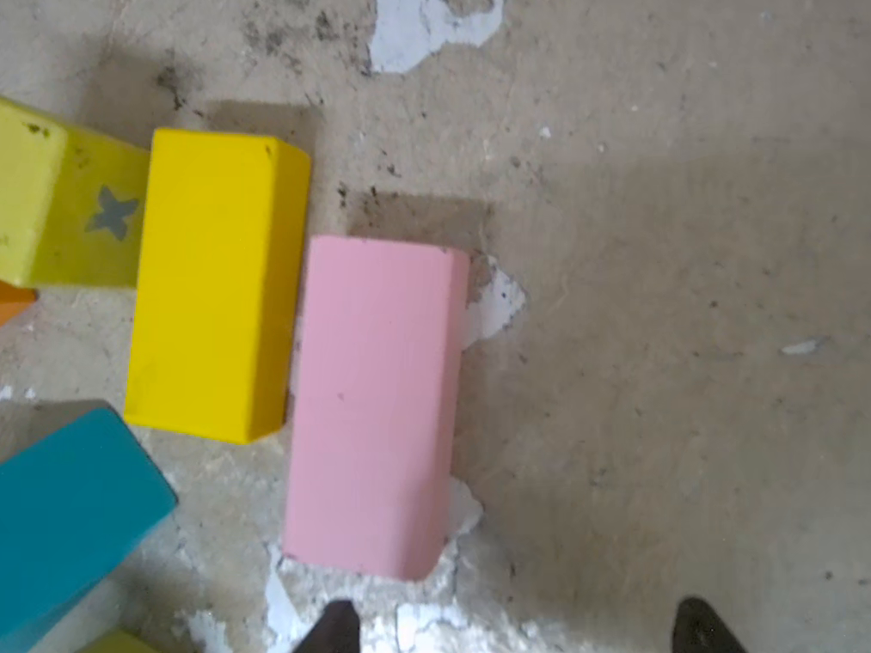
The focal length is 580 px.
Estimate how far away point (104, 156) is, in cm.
11.5
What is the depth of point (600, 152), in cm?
12.0
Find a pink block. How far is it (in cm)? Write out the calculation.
Location: (387, 291)
Edge pixels: (361, 572), (389, 241)
Apparent size = √((389 - 361)² + (572 - 241)²) = 332 px
Real size ≈ 6.0 cm
Distance from the camera = focal length · real size / apparent size = 580 · 6.0 / 332 = 10.5 cm
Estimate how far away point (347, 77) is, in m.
0.128
